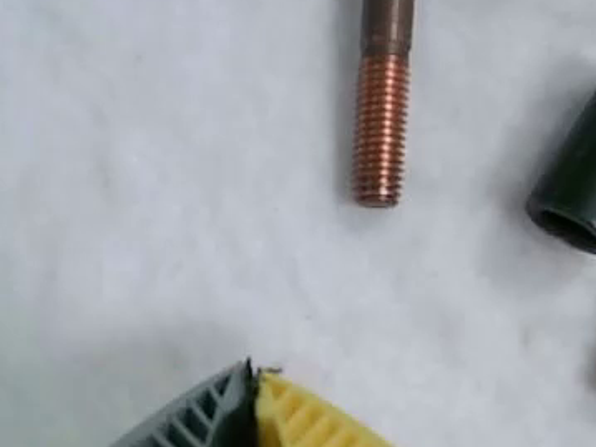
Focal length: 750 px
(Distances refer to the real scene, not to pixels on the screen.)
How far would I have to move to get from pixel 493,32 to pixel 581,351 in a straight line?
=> About 6.4 cm apart.
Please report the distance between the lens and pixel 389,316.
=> I'd estimate 14.1 cm.
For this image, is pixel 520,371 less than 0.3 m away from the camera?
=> yep
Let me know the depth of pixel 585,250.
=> Pixel 585,250 sits about 13.9 cm away.
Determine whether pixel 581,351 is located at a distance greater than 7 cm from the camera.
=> yep
